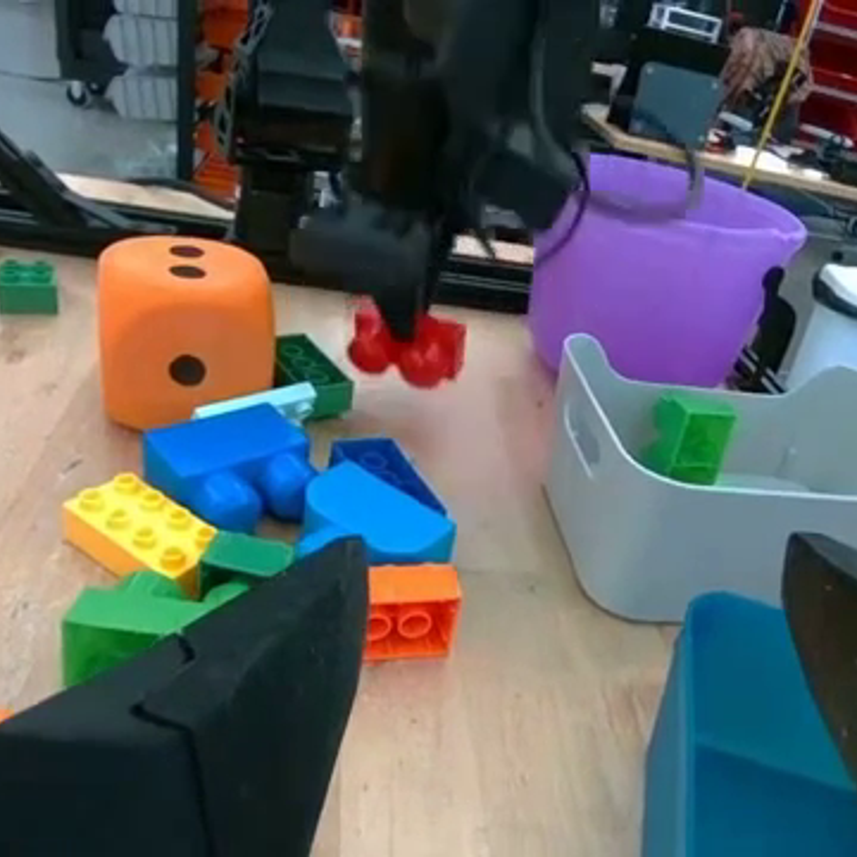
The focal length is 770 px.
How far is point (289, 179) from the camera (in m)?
0.557
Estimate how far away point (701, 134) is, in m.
2.162
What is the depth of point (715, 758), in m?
0.290
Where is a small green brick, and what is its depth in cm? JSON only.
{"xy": [693, 420], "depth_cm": 39.3}
